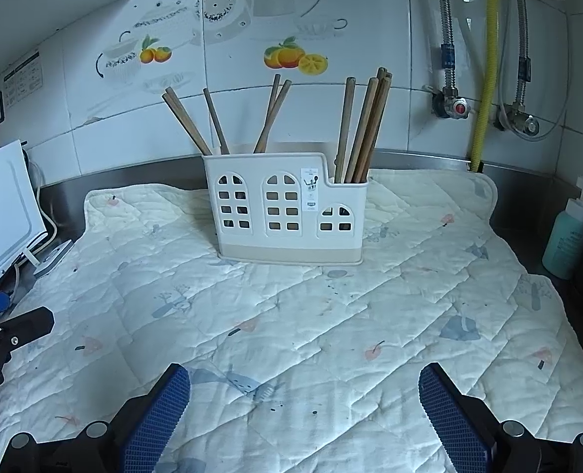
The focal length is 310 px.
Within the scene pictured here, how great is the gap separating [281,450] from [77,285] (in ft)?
1.23

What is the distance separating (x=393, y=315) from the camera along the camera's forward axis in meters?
0.29

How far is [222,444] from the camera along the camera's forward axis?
17.8cm

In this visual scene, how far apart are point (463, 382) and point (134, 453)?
249 millimetres

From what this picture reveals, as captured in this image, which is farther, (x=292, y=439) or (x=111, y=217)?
(x=111, y=217)

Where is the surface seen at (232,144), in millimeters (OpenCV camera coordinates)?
(-100, -160, 508)

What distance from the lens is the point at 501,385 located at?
195 mm

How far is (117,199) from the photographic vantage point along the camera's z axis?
530 millimetres

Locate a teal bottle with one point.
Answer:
(567,238)

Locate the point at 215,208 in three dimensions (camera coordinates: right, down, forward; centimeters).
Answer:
(-9.6, -3.7, 38.0)

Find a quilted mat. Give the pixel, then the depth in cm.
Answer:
(303,342), 26.6 cm

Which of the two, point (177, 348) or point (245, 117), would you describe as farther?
point (245, 117)

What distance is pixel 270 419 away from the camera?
0.644ft

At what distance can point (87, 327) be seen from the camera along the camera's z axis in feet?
0.95

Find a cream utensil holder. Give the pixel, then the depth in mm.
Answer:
(285, 210), 357 mm

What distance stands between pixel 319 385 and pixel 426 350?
0.344 feet

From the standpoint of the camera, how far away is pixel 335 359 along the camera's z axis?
0.25m

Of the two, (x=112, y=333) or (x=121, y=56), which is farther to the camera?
(x=121, y=56)

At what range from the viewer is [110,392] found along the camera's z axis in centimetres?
21.5

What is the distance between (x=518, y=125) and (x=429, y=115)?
0.15m
